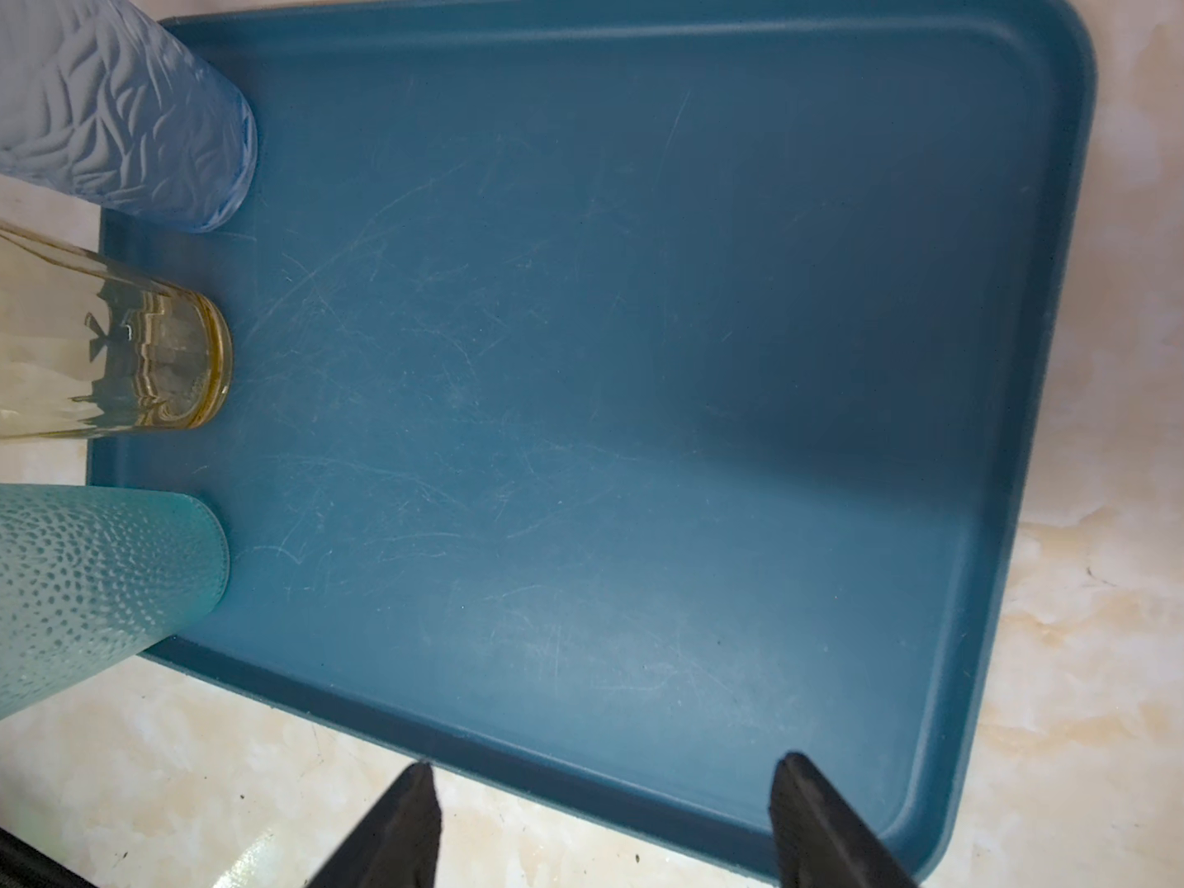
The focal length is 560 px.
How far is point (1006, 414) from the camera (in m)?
0.166
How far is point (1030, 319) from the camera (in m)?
0.162
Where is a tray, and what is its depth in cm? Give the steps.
Position in the image: (629, 273)
Endpoints: (227, 316), (1026, 459)
Size in pixels = √((1026 − 227)² + (459 − 316)²) = 812 px
Physical size ≈ 30.8 cm
Distance = focal length × physical size ÷ size in pixels = 560 × 30.8 ÷ 812 = 21.2 cm
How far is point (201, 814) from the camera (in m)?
0.275
